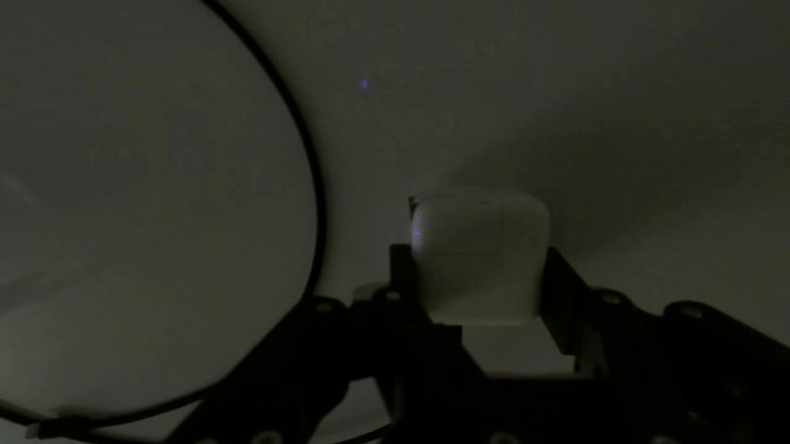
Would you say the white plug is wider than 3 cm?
yes
